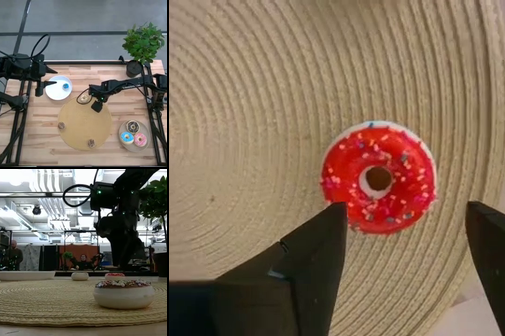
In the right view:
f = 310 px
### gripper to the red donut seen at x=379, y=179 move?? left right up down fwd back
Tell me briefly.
It's 12 mm to the left, 5 mm up and 23 mm forward.

